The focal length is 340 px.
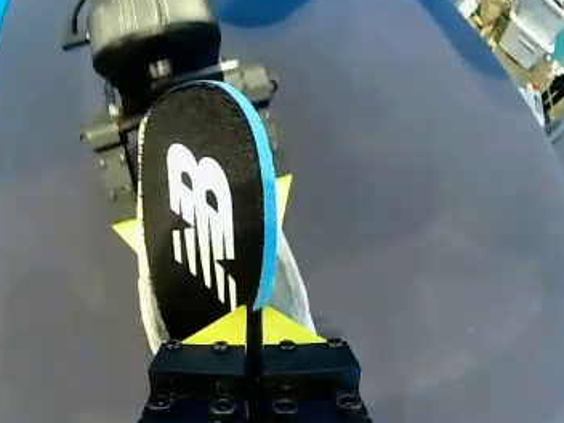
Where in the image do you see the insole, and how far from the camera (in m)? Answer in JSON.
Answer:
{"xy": [207, 220], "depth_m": 0.123}

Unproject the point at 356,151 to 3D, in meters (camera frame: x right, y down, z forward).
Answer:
(0.065, -0.051, 0.284)

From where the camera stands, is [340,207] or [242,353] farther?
[340,207]

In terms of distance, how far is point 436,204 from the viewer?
276mm

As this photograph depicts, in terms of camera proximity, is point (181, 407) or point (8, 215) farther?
point (8, 215)

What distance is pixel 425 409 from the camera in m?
0.22

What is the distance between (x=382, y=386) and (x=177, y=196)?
20.8 centimetres

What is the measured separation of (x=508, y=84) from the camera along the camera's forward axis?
0.34 meters

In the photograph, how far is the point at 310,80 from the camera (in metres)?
0.30

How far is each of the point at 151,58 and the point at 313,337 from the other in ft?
0.46

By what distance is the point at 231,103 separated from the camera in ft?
0.36

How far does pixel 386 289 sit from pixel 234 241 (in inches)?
6.90

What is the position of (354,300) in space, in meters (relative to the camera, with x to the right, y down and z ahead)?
(0.055, 0.068, 0.246)

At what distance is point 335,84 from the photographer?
30.5cm

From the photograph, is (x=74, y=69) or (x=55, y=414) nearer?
(x=55, y=414)

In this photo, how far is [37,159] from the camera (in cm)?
25.4

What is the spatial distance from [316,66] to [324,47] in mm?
30

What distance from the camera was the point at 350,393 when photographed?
0.08 meters
